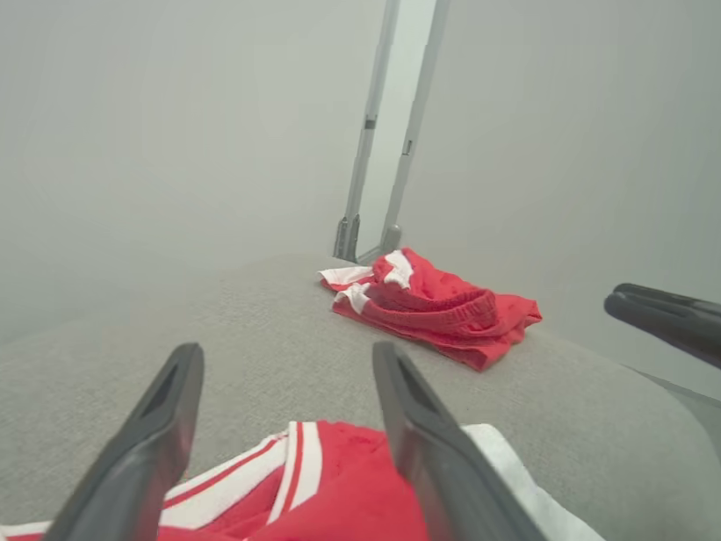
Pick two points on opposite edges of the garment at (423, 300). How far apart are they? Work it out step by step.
True size ≈ 19.4 cm
Edge pixels: (341, 267), (520, 340)
Size in pixels = √((520 - 341)² + (340 - 267)²) = 193 px
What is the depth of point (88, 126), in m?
0.568
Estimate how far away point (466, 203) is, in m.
1.014
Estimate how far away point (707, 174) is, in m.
0.747
